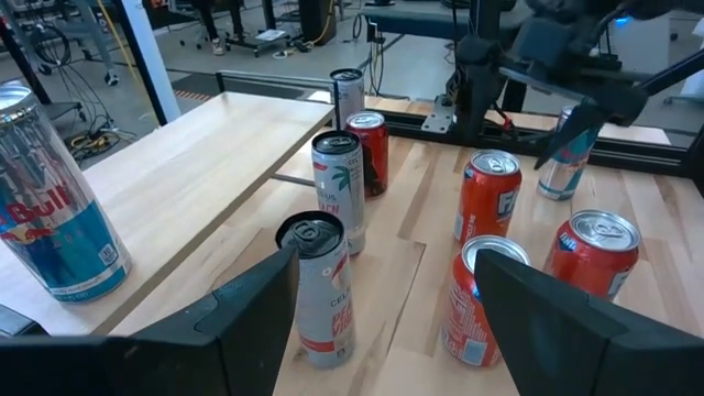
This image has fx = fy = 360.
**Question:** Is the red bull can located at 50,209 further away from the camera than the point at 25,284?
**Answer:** No.

